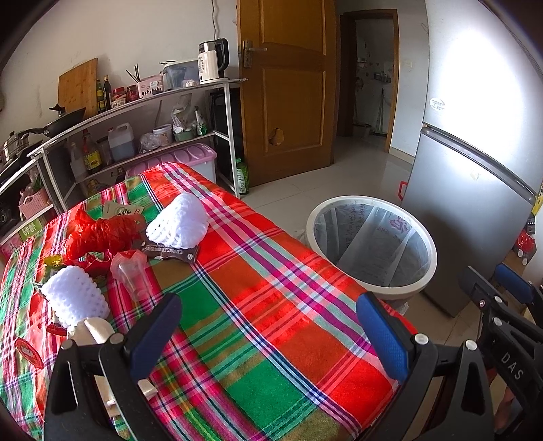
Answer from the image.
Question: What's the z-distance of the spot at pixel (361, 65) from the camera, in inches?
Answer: 83.7 in.

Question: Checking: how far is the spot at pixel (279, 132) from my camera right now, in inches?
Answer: Maybe 49.0 in.

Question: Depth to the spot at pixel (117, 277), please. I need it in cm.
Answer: 17.2 cm, roughly.

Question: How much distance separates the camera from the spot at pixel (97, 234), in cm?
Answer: That's 19.9 cm.

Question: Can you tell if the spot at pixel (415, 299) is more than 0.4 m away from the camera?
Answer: Yep

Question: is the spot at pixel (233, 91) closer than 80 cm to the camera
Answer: Nope

